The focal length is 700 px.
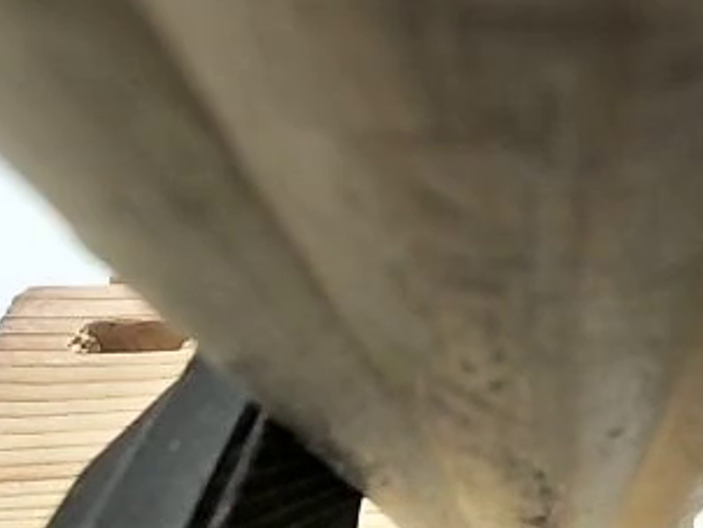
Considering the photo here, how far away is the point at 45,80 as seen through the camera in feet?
0.14

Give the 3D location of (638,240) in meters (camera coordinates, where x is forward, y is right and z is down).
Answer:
(0.041, 0.017, -0.001)

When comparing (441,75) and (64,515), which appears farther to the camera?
(64,515)

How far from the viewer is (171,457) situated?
0.07m

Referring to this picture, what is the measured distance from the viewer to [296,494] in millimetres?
73

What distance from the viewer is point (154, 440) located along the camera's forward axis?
0.230ft

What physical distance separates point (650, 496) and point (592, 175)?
0.154ft

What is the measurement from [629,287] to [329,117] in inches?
0.87

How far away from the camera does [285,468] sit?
7.1 centimetres

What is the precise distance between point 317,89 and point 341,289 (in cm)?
1.7

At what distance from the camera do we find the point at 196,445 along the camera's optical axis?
6.8 cm

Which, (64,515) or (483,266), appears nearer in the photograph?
(483,266)

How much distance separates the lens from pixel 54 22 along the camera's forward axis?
0.04 metres

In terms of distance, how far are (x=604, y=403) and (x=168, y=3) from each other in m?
0.04

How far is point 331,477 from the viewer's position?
0.256 ft

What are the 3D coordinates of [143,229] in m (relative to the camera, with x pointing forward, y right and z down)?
(0.050, -0.013, -0.002)

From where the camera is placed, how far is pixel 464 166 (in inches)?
1.54

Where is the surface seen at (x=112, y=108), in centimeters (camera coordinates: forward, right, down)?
(4.3, -1.3, -0.9)

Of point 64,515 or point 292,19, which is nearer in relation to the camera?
point 292,19

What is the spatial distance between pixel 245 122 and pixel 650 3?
0.074ft

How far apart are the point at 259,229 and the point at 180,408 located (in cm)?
3.0
